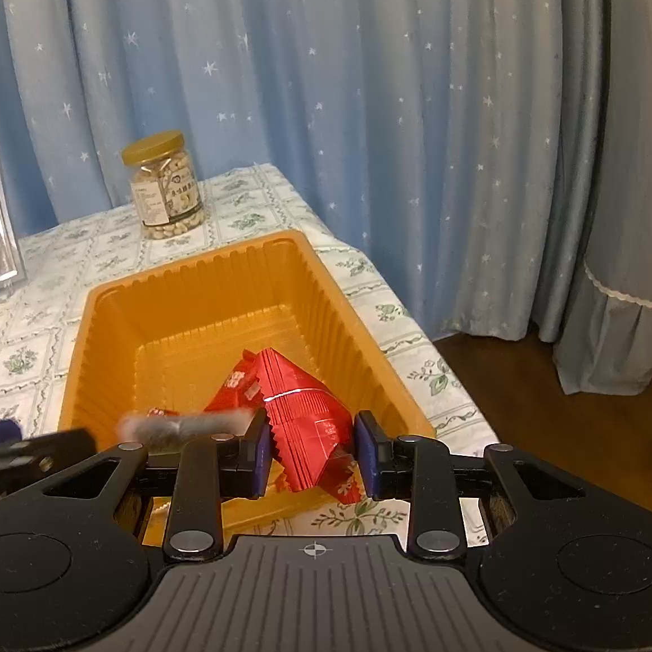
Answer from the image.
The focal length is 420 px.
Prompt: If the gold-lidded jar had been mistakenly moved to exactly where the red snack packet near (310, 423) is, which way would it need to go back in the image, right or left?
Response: left

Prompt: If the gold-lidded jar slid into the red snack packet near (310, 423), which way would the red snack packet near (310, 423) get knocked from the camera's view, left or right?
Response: right

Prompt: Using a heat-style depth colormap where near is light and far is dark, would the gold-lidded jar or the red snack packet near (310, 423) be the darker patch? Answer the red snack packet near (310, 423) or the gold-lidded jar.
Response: the gold-lidded jar

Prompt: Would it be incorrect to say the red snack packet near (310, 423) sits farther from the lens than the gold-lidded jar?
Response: yes

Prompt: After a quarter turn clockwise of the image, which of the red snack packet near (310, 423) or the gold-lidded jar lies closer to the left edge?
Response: the red snack packet

